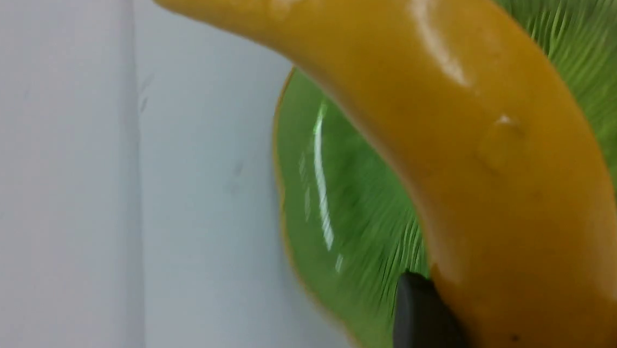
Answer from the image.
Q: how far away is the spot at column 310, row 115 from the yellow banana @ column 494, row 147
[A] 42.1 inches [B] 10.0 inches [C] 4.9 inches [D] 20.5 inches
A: [B] 10.0 inches
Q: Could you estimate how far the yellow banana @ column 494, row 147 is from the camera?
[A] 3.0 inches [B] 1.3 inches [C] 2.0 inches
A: [A] 3.0 inches
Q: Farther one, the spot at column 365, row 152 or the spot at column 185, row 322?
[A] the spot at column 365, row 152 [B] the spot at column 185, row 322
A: [B] the spot at column 185, row 322
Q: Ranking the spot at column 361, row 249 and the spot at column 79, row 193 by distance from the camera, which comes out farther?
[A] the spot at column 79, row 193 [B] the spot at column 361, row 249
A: [A] the spot at column 79, row 193
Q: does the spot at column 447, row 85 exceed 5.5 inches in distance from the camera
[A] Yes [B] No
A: [B] No
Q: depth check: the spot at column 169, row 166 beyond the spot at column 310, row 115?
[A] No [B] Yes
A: [B] Yes
